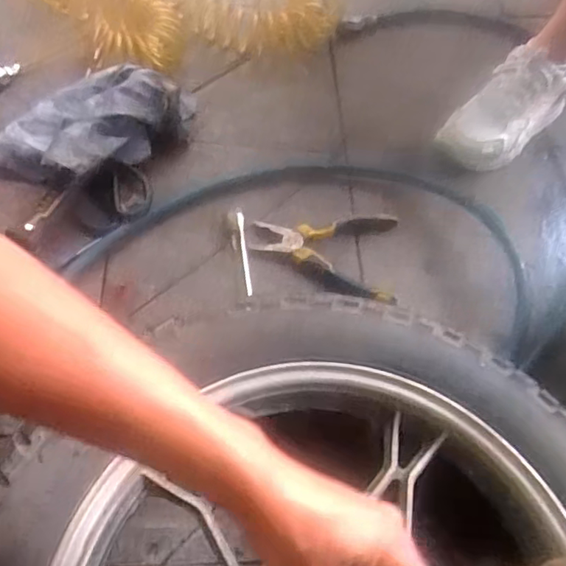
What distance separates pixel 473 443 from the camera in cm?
51.6

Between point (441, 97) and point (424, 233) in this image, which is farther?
point (441, 97)

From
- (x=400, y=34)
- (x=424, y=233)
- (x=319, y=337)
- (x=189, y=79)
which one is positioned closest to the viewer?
(x=319, y=337)

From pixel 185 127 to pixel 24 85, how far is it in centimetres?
22.7

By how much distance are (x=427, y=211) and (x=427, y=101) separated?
1.082 ft

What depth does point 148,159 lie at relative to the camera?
693 mm

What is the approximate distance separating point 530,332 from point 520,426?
0.530ft

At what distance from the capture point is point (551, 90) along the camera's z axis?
773 mm

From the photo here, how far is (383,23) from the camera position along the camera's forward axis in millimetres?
969

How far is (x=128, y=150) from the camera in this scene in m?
0.69

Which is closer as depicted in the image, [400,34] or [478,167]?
[478,167]

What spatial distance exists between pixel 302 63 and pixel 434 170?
0.26m

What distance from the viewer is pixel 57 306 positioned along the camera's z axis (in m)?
0.30

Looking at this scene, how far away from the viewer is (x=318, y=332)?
0.52 m

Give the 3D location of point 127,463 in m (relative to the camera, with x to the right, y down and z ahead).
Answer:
(-0.117, 0.137, 0.445)

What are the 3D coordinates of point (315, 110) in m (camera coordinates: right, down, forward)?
(0.048, -0.255, 0.875)

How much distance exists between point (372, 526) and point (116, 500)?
0.21 meters

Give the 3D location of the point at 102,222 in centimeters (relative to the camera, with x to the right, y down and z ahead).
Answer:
(-22.0, -7.3, 71.8)

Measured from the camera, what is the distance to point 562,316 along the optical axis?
0.68 meters

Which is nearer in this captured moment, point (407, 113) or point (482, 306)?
point (482, 306)

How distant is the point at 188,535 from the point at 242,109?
591 millimetres

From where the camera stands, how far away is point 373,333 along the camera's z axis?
20.83 inches

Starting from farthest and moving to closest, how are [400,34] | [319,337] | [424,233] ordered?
[400,34]
[424,233]
[319,337]
